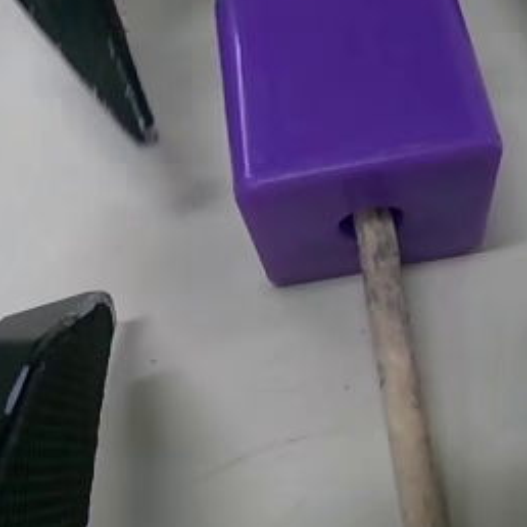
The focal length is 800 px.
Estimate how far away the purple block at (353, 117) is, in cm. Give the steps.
Real span: about 2.9 cm
Edge pixels: (229, 143), (486, 91)
Apparent span = sqrt((486 - 229)^2 + (143 - 91)^2) = 262 px
Depth = focal length * real span / apparent span = 800 * 2.9 / 262 = 8.9 cm
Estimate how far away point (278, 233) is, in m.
0.094
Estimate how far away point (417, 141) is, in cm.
8.5
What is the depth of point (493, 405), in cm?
9.8
